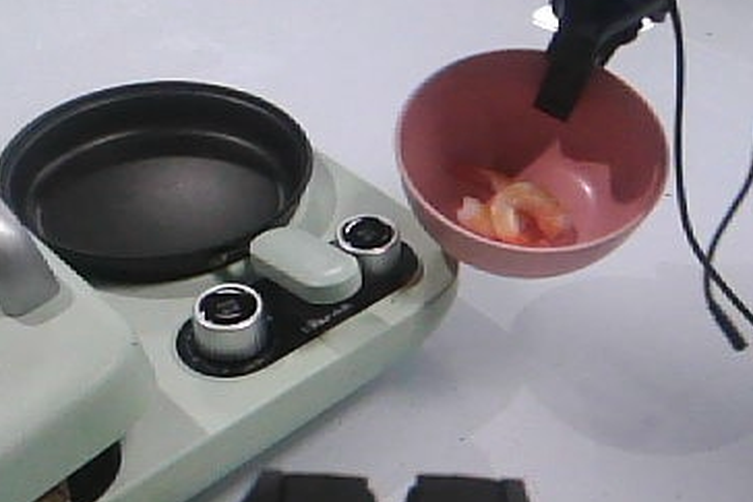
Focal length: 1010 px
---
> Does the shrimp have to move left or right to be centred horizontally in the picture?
left
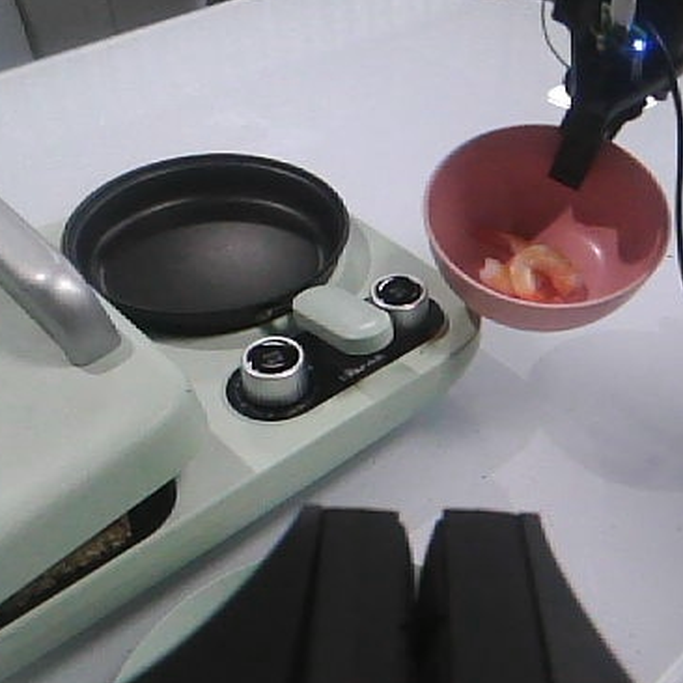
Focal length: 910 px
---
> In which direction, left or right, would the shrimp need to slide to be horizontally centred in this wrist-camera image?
left
